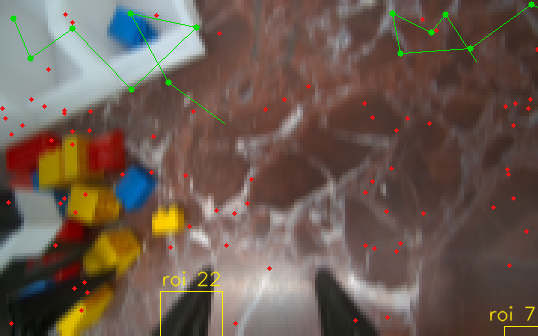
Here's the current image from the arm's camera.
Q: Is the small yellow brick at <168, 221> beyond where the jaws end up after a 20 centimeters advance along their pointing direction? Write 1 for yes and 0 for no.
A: 0
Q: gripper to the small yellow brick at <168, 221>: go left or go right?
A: left
